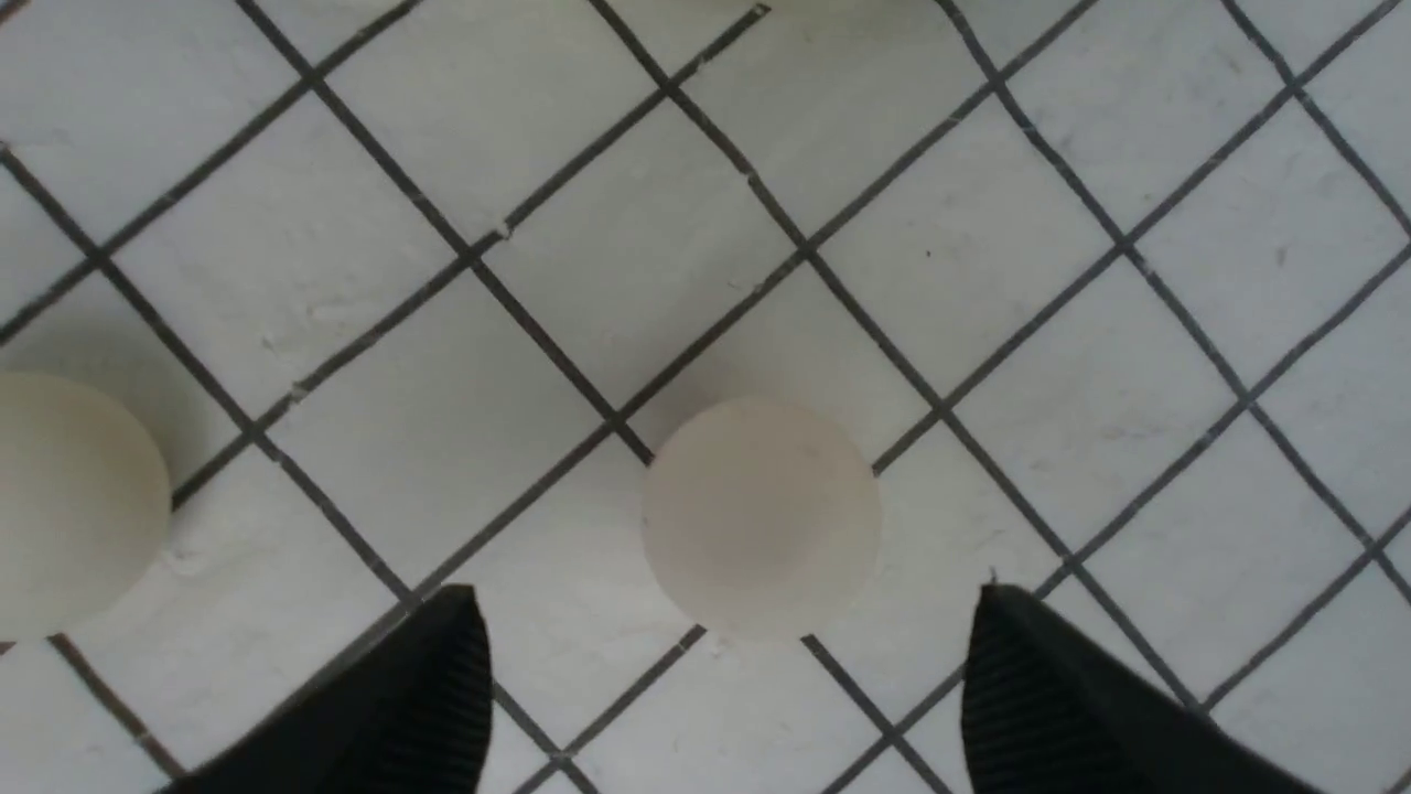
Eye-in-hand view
In the real world, how wide is the ball at (762, 519)?
=> The width across the ball at (762, 519) works out to 39 millimeters.
Could you estimate how far the tablecloth at (991, 165) is from the camera?
=> The tablecloth at (991, 165) has a depth from the camera of 189 millimeters.
If I'm looking through this camera, how far away is the ball at (762, 519)?
=> Seen from the camera, the ball at (762, 519) lies at a depth of 153 millimeters.
